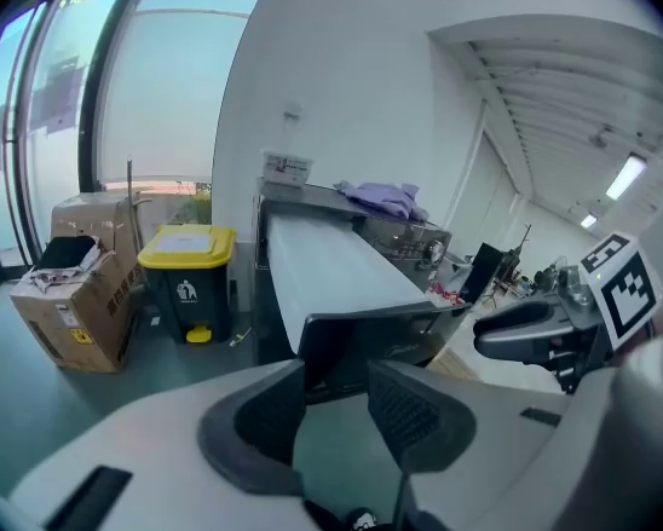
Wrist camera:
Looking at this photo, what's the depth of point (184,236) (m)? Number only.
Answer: 0.674
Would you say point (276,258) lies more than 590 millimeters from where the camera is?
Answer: No
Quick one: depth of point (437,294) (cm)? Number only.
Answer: 146.3
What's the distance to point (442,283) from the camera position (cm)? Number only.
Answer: 171.3
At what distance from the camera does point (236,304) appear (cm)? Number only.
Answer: 113.3
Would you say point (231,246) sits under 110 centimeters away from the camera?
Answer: Yes
